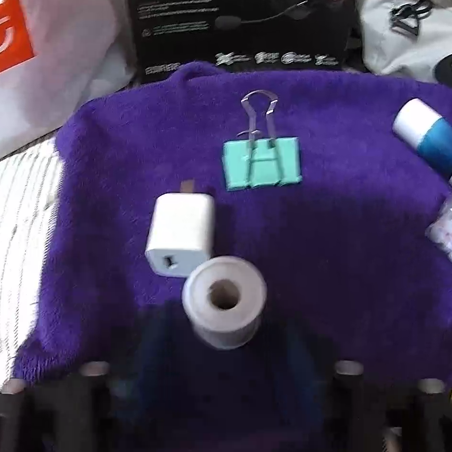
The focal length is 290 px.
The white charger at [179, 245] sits 11.6 centimetres from the camera.
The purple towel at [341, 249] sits 14.4 centimetres from the camera.
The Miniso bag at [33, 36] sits 12.1 centimetres from the camera.
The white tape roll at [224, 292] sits 10.8 centimetres from the camera.
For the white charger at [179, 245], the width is 2.7 centimetres.
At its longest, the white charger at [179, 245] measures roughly 3.8 centimetres.
